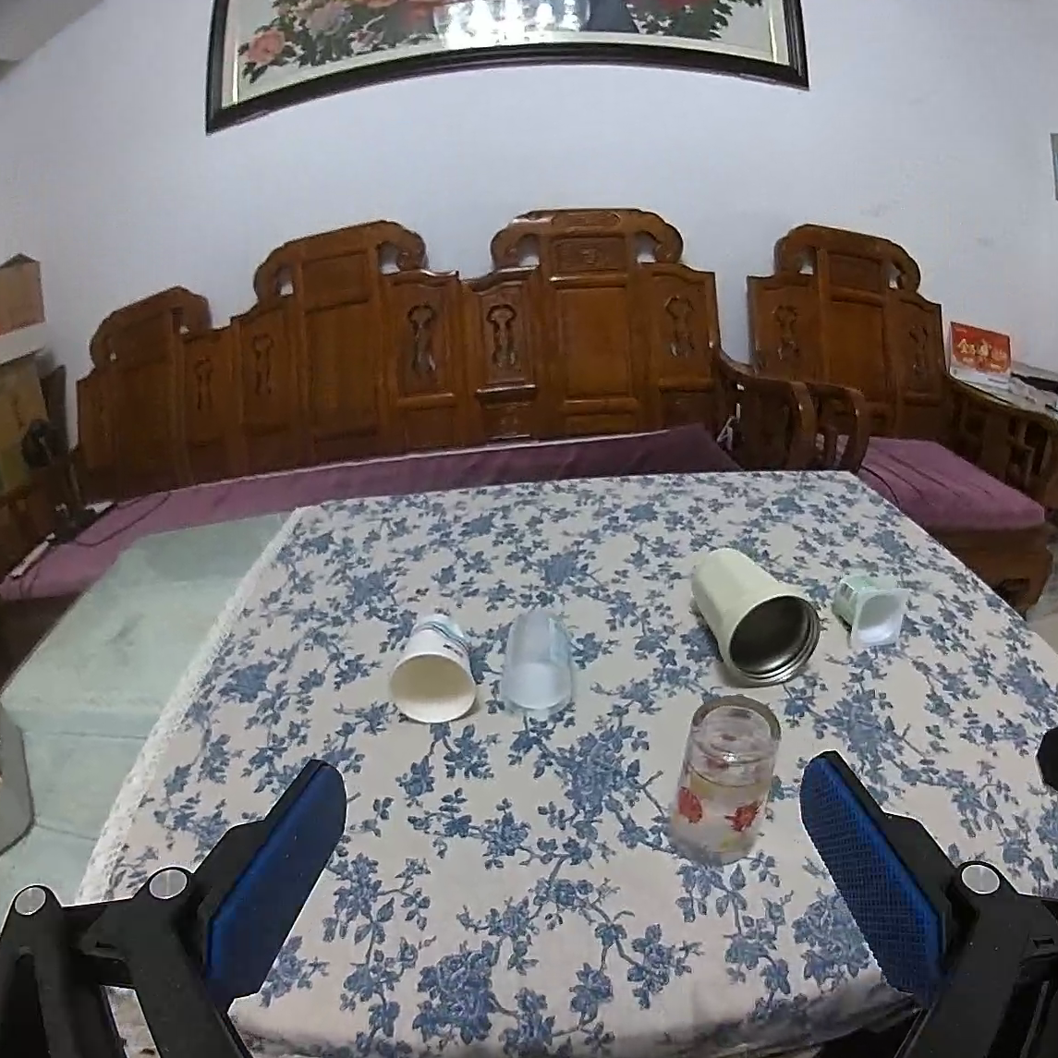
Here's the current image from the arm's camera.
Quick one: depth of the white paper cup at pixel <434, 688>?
17.9 inches

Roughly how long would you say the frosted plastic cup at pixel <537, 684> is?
3.5 inches

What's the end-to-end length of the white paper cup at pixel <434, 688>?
3.8 inches

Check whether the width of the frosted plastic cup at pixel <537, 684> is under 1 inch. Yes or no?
no

